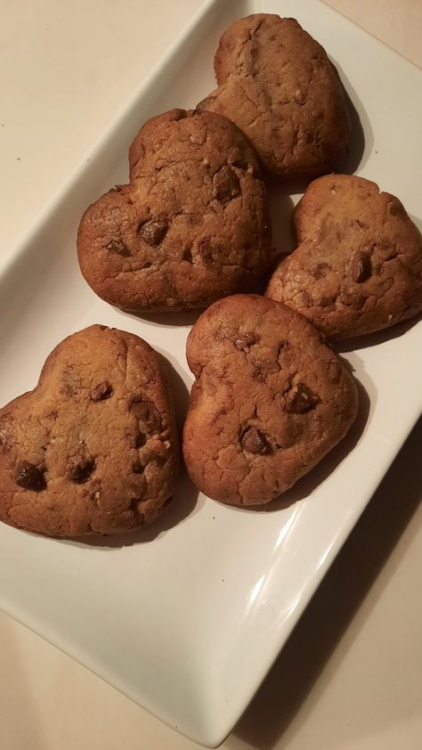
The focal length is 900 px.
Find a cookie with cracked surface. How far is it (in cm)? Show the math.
Position in the image: (262, 400)
Opposite edges: (251, 503), (271, 300)
Apparent size = √((271 − 251)² + (503 − 300)²) = 204 px
Physical size ≈ 7.2 cm
Depth = focal length × physical size ÷ apparent size = 900 × 7.2 ÷ 204 = 31.8 cm
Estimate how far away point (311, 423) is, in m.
0.32
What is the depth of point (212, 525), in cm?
33.2
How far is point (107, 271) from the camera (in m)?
0.33
